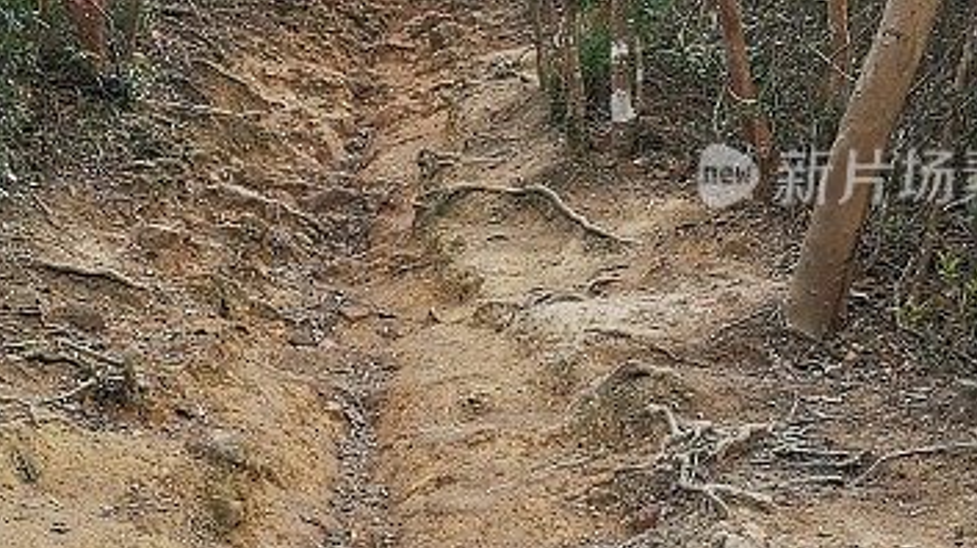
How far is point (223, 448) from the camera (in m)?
6.72
